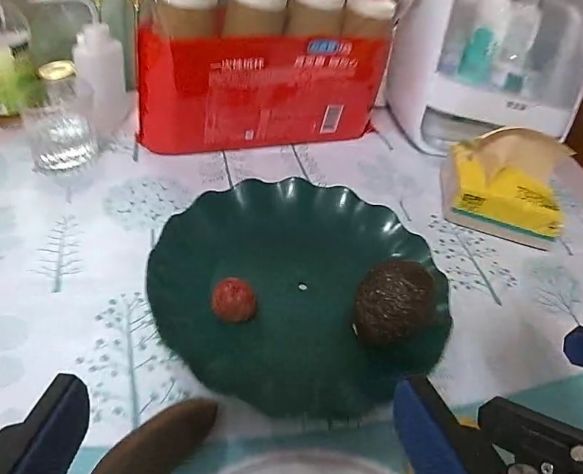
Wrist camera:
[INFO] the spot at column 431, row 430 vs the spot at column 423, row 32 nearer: the spot at column 431, row 430
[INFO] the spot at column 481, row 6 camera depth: 52 centimetres
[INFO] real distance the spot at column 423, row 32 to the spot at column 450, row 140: 15 centimetres
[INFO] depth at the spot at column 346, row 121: 53 centimetres
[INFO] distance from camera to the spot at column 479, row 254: 44 centimetres
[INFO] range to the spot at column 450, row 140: 56 centimetres
